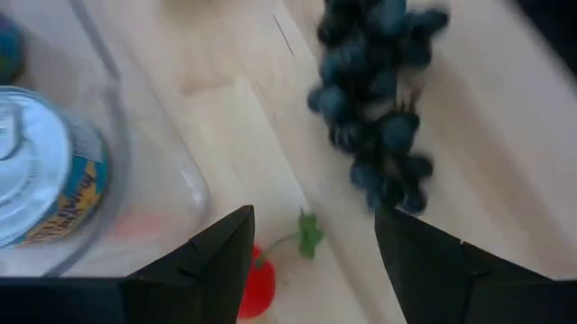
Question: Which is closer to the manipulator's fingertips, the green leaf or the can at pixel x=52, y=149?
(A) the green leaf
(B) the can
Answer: (A) the green leaf

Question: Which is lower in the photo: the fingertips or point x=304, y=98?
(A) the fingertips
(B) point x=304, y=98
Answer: (A) the fingertips

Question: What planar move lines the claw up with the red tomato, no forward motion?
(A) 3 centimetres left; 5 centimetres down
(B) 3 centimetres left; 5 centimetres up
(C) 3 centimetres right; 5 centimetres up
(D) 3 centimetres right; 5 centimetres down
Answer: (A) 3 centimetres left; 5 centimetres down

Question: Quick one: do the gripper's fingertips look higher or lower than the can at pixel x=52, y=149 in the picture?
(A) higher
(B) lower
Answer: (B) lower

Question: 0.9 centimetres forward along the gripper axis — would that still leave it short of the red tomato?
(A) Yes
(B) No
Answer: (A) Yes

